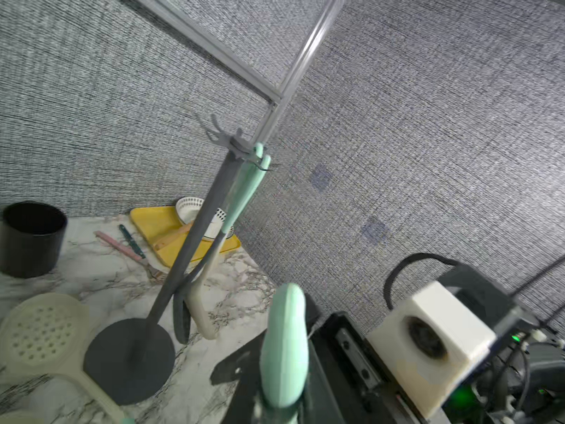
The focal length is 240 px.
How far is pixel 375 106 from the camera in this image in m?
0.689

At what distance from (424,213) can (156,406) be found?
701 millimetres

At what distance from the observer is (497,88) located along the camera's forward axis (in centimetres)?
56.8

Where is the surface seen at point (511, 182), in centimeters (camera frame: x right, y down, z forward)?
(53.1, -6.3, 56.1)

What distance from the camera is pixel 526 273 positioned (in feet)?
1.812

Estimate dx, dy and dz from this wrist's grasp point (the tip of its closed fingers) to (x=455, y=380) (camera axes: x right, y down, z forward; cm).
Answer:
(8.0, 1.9, 1.2)

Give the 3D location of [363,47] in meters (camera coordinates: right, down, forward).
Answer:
(0.235, -0.445, 0.698)

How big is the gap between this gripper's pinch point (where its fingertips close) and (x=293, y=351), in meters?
0.045

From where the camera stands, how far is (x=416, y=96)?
25.30 inches

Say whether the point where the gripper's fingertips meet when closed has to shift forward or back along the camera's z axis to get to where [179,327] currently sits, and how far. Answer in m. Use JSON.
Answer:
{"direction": "forward", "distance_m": 0.245}

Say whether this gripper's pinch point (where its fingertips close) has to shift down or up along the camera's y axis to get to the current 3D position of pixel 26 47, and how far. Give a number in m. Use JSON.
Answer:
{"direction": "up", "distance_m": 0.293}

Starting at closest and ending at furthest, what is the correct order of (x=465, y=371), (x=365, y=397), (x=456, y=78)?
(x=465, y=371), (x=365, y=397), (x=456, y=78)

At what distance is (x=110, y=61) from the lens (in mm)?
447

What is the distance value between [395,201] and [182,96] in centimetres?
62.1

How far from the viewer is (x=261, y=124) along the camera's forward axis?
843mm

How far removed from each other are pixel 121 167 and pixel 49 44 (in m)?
0.250

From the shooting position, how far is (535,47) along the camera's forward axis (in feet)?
1.764

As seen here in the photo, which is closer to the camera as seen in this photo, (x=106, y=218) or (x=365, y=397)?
(x=365, y=397)

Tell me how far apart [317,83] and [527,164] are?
0.564m

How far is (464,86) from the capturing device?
59.6 cm

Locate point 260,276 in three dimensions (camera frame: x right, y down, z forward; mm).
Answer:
(-72, 199, 768)

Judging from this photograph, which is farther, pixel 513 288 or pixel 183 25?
pixel 513 288

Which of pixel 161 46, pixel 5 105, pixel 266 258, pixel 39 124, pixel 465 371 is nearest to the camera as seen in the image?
pixel 465 371

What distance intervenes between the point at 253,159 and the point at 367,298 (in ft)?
2.020

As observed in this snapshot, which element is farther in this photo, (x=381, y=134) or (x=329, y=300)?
(x=329, y=300)

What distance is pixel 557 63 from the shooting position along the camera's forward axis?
0.523m

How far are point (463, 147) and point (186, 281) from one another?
688 millimetres
